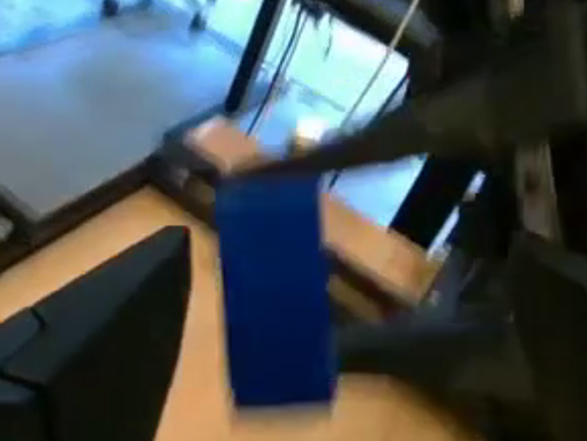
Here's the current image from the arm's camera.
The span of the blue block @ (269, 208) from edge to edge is 1.5 centimetres.
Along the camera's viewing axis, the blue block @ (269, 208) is 9.8 centimetres out.
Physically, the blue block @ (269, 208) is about 3.3 centimetres in length.
